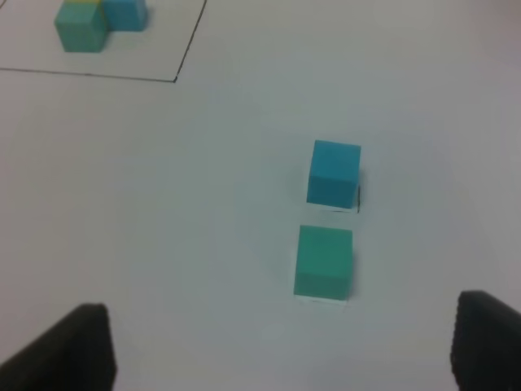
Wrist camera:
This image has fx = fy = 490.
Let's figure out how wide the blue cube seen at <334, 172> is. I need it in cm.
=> 4.1
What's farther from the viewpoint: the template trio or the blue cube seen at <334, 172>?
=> template trio
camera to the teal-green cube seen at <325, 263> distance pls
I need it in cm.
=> 36.0
